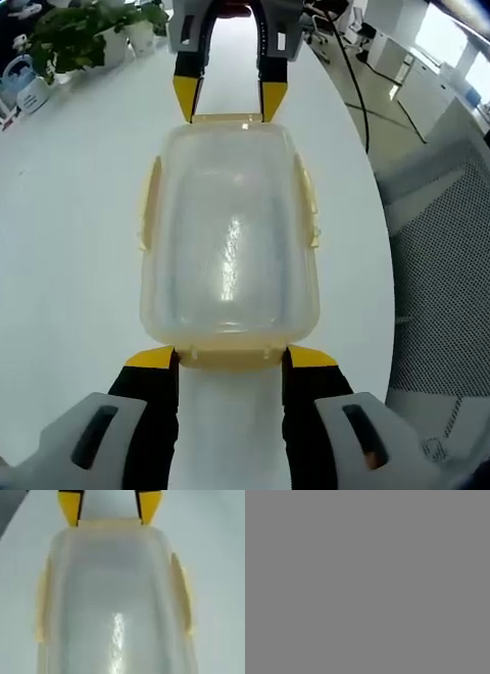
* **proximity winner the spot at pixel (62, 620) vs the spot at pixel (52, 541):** The spot at pixel (62, 620)
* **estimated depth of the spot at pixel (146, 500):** 18 cm
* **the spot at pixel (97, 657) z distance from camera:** 17 cm
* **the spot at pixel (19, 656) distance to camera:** 19 cm
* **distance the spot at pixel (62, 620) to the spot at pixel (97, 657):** 5 cm
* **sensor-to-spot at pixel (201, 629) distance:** 22 cm
